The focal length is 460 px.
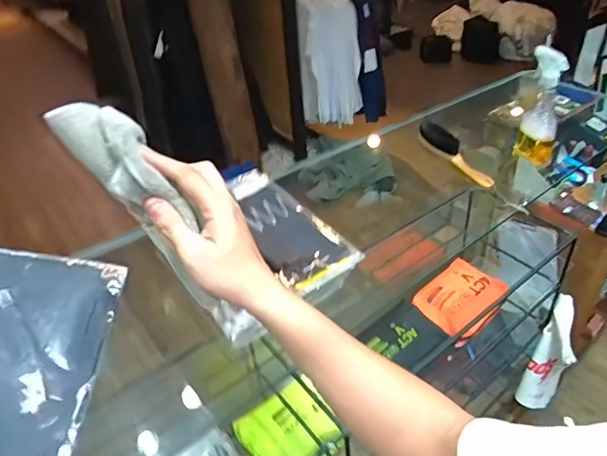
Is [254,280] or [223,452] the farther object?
[223,452]

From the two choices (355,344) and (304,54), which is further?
(304,54)

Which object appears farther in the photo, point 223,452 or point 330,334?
point 223,452

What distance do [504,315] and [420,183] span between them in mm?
1184

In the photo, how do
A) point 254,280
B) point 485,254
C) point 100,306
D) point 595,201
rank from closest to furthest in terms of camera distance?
1. point 254,280
2. point 100,306
3. point 595,201
4. point 485,254

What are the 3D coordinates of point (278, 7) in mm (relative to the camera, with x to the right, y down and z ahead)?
(-128, -1205, 2536)

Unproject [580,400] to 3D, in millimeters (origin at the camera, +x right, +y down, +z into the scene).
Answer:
(1043, 650, 1606)

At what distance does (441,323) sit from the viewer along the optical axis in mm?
1287

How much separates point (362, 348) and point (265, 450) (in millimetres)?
759

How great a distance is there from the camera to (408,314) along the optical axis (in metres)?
1.35

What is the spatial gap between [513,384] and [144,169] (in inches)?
66.01

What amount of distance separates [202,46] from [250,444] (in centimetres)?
199.6

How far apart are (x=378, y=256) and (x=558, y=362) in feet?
2.44

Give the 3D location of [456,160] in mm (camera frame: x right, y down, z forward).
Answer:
(307, -135, 886)

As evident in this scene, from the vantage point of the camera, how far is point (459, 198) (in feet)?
5.39

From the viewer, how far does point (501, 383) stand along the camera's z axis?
65.41 inches

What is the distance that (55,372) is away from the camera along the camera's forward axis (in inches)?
20.67

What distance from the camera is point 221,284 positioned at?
0.39m

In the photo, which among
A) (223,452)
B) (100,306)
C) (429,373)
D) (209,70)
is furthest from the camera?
(209,70)

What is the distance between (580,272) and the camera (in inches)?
56.08

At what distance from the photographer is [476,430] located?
1.324ft

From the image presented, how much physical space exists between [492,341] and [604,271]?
18.39 inches

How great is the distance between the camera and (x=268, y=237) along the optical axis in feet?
2.32
